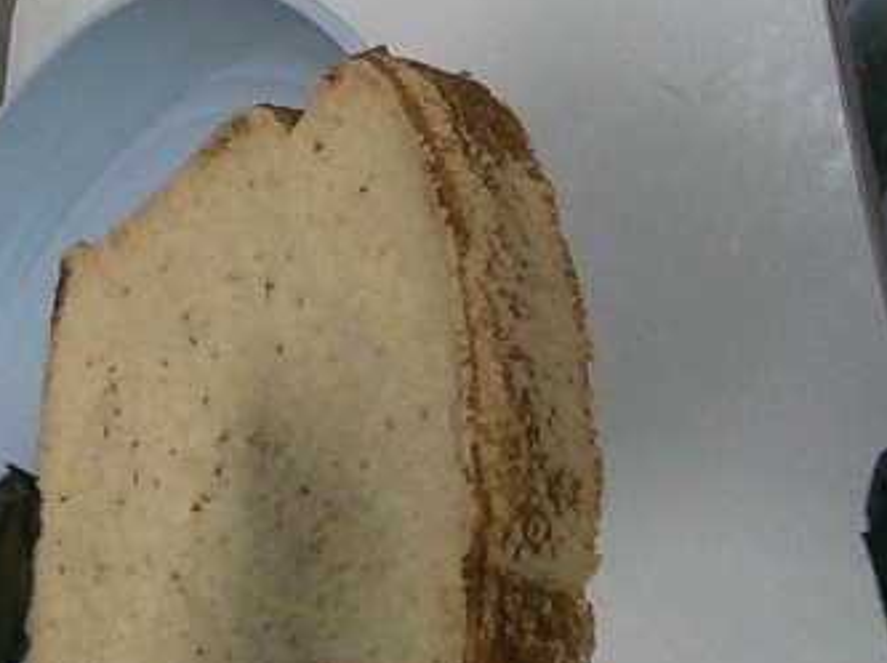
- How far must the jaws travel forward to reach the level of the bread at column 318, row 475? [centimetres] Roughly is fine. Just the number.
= 1
